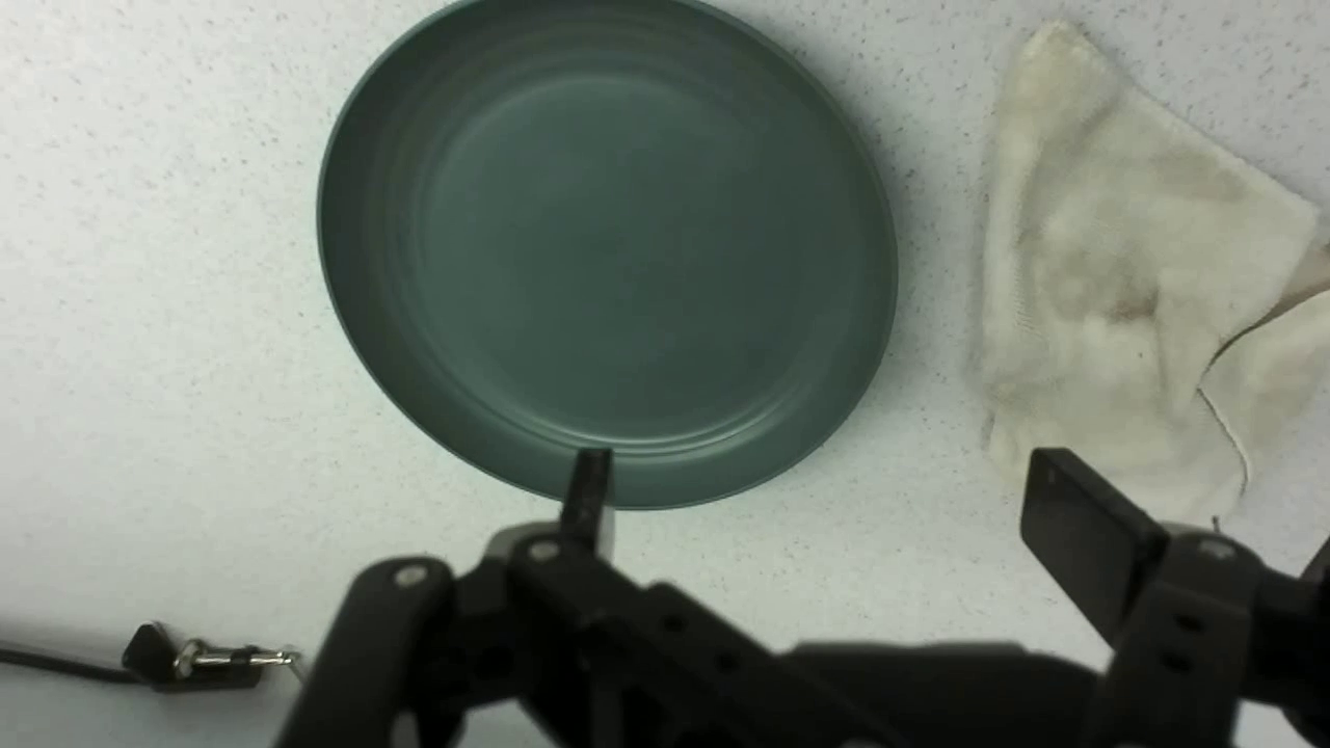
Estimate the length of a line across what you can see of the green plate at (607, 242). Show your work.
Physical span ~ 26.3 cm
Edges: (322, 254), (894, 254)
Span in the image = 894 - 322 = 572 px
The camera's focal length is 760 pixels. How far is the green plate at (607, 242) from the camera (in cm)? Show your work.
Distance from the camera = focal length * physical span / span in the image = 760 * 26.3 / 572 = 34.9 cm
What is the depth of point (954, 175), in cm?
31.9
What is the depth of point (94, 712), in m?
0.594
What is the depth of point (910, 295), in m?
0.353
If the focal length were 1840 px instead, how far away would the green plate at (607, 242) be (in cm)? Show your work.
Distance from the camera = focal length * physical span / span in the image = 1840 * 26.3 / 572 = 84.6 cm
